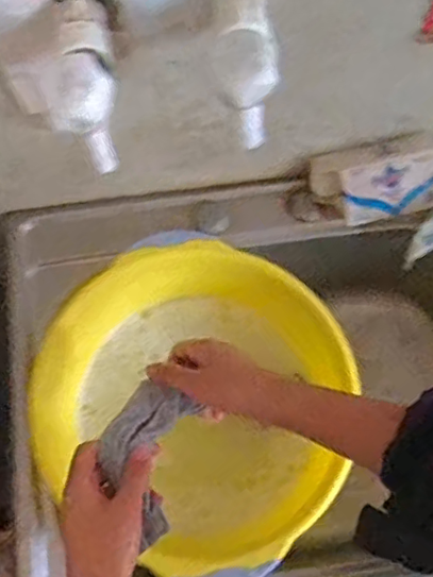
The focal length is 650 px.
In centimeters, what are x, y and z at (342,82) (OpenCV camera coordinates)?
(10.9, -17.9, 57.4)

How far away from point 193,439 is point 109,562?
23.6 centimetres

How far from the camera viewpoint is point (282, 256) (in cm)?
88.5

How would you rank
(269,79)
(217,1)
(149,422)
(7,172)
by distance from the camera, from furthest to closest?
(7,172), (149,422), (217,1), (269,79)

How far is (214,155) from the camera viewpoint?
26.67 inches

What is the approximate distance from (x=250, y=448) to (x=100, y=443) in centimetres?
21.1

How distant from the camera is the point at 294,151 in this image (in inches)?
26.02

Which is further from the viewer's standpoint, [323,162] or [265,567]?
[323,162]

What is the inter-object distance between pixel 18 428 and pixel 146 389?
13.3 cm

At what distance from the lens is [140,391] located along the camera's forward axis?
0.549 metres

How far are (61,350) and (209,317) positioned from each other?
17.6 cm

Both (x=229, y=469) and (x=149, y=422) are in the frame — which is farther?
(x=229, y=469)

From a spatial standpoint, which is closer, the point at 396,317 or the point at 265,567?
the point at 265,567

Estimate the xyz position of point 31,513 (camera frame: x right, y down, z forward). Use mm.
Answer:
(-167, 203, 571)

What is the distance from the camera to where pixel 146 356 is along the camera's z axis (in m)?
0.718

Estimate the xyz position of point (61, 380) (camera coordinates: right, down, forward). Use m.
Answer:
(-0.153, 0.092, 0.629)

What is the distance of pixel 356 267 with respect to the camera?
2.653 feet

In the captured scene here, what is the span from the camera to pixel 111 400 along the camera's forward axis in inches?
27.37

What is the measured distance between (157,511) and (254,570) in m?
0.134

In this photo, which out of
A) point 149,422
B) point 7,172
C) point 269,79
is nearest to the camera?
point 269,79

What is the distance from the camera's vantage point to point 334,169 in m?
0.665

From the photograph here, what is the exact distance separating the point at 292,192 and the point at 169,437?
0.939 ft

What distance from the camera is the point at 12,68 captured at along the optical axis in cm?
48.5
